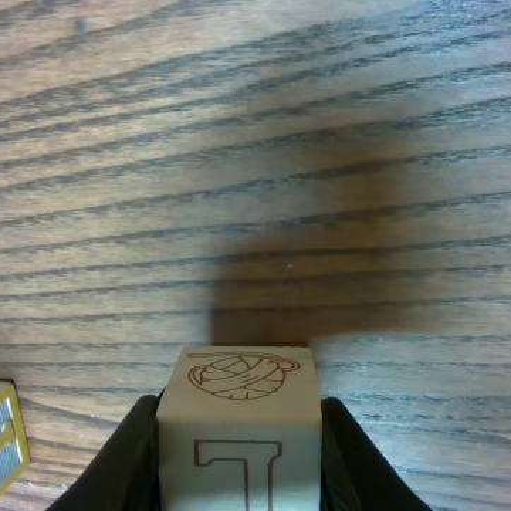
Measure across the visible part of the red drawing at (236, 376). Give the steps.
Real span ≈ 2.0 cm
Opposite edges: (189, 376), (284, 376)
Apparent span = 284 - 189 = 95 px
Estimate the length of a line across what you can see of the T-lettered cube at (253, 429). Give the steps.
Real span ≈ 2.8 cm
Opposite edges: (159, 429), (321, 429)
Apparent span = 321 - 159 = 162 px
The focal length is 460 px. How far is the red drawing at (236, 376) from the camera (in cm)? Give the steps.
Depth = focal length * real span / apparent span = 460 * 2.0 / 95 = 9.7 cm
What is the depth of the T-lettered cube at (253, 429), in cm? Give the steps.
Depth = focal length * real span / apparent span = 460 * 2.8 / 162 = 8.0 cm
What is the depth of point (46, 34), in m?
0.11
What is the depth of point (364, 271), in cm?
11.0
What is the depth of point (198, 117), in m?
0.11
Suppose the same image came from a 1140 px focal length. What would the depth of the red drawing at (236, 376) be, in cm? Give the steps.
Depth = focal length * real span / apparent span = 1140 * 2.0 / 95 = 24.0 cm
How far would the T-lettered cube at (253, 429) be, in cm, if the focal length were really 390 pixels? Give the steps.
Depth = focal length * real span / apparent span = 390 * 2.8 / 162 = 6.7 cm
